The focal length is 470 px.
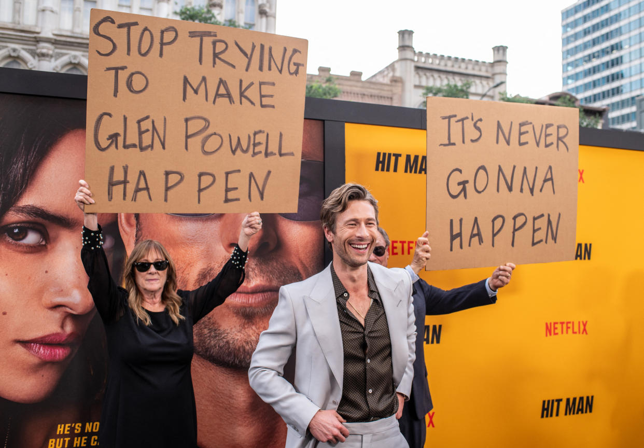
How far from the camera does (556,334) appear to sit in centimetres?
372

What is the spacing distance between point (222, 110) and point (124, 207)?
0.68 metres

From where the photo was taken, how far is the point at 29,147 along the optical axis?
274 cm

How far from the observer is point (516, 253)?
285 cm

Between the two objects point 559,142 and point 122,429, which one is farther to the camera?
point 559,142

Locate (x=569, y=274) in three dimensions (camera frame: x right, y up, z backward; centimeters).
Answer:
(197, -40, -377)

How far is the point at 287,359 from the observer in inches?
76.6

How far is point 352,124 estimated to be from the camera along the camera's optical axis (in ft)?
10.8

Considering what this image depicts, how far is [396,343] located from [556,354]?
243cm

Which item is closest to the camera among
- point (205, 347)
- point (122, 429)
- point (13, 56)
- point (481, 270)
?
point (122, 429)

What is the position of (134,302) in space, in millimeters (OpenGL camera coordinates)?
(-893, -372, -2258)

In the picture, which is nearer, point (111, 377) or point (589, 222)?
point (111, 377)

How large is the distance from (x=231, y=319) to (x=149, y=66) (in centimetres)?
161

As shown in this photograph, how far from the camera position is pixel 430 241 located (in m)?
2.69

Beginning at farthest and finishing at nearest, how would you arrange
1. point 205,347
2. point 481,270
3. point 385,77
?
point 385,77, point 481,270, point 205,347

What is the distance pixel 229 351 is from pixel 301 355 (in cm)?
131

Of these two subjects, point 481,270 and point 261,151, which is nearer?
point 261,151

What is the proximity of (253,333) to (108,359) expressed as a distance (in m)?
0.87

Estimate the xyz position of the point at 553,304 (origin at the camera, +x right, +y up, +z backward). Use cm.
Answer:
(182, -63, -372)

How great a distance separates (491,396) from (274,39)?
9.62ft

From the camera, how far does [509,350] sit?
3621 mm

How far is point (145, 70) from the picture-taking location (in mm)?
2305

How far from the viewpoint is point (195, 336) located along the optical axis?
3.00 meters
